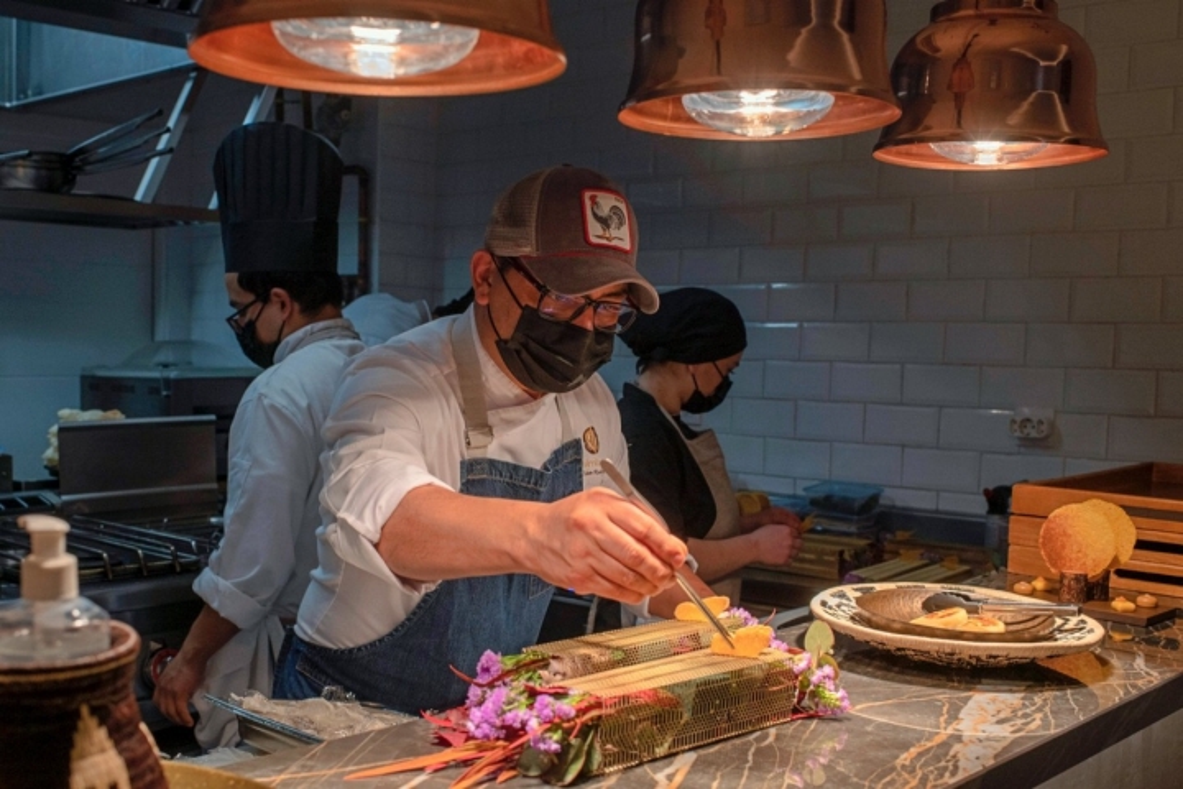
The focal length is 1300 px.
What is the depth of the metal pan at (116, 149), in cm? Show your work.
Edge pixels: (81, 154), (169, 134)
True size ≈ 27.3 cm
Size in the image = √((169 - 81)² + (154 - 134)²) = 90 px
Depth = focal length × true size / size in the image = 1300 × 27.3 / 90 = 394.3 cm
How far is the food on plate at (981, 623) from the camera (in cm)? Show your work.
Edge pixels: (958, 624), (1005, 627)
True size ≈ 7.7 cm
Size in the image = √((1005 - 958)² + (627 - 624)²) = 47 px
Depth = focal length × true size / size in the image = 1300 × 7.7 / 47 = 213.0 cm
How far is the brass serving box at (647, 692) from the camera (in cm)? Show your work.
Edge pixels: (529, 650), (794, 712)
True size ≈ 35.6 cm
Size in the image = √((794 - 529)² + (712 - 650)²) = 272 px
Depth = focal length × true size / size in the image = 1300 × 35.6 / 272 = 170.1 cm
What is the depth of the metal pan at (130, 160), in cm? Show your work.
Edge pixels: (76, 168), (173, 150)
True size ≈ 31.7 cm
Size in the image = √((173 - 76)² + (168 - 150)²) = 99 px
Depth = focal length × true size / size in the image = 1300 × 31.7 / 99 = 416.3 cm
